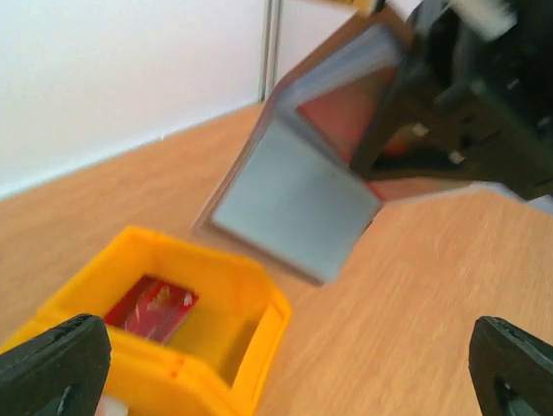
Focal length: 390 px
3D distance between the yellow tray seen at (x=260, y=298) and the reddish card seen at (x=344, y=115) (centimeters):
24
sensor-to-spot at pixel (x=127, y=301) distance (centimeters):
37
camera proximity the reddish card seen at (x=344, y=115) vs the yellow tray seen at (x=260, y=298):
reddish card
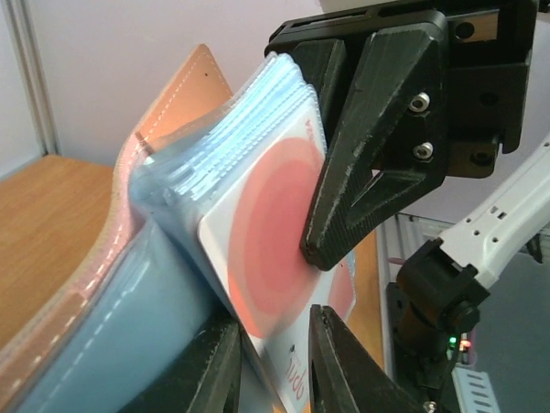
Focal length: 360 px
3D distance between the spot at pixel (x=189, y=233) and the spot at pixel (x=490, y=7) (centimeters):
12
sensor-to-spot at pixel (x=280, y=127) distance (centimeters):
9
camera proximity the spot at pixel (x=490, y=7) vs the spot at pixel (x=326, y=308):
spot at pixel (x=326, y=308)
